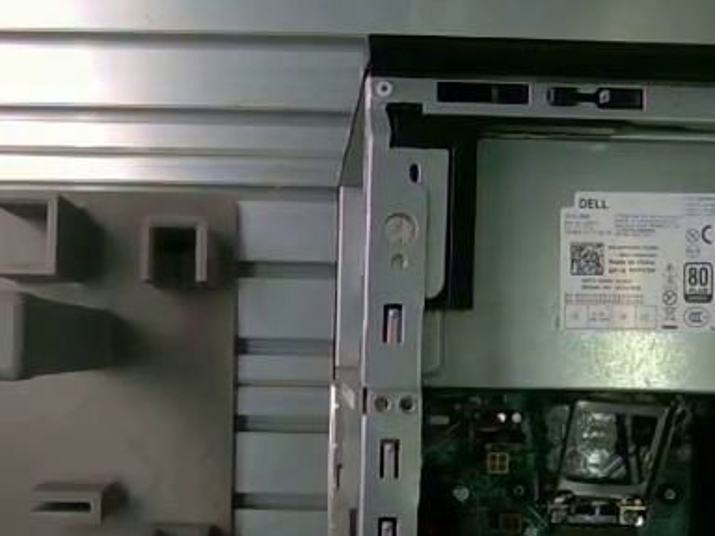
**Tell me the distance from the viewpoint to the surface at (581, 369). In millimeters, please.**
I'd estimate 227 mm.

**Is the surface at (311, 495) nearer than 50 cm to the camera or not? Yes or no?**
yes

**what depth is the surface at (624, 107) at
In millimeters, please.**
About 225 mm from the camera.

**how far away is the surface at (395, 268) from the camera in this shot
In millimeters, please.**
It's about 210 mm away.

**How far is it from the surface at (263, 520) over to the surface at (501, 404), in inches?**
That's roughly 5.3 in.

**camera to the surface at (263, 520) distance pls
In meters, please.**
I'd say 0.366 m.

